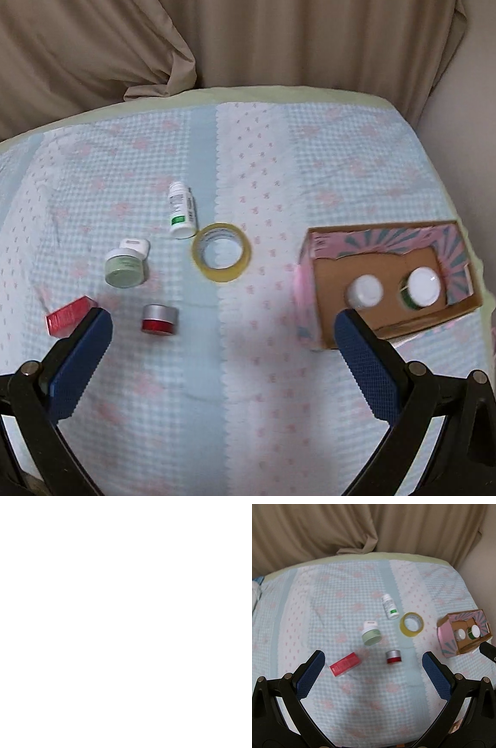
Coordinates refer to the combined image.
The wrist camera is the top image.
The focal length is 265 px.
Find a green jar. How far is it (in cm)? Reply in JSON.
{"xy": [125, 267], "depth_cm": 40.1}
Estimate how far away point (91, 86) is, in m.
0.724
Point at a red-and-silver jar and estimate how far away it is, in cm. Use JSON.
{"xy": [159, 319], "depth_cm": 36.7}
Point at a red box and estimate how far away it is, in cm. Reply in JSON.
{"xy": [67, 315], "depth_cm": 38.4}
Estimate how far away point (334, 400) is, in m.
0.317
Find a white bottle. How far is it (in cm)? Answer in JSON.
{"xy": [183, 215], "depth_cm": 44.7}
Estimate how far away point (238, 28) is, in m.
0.570
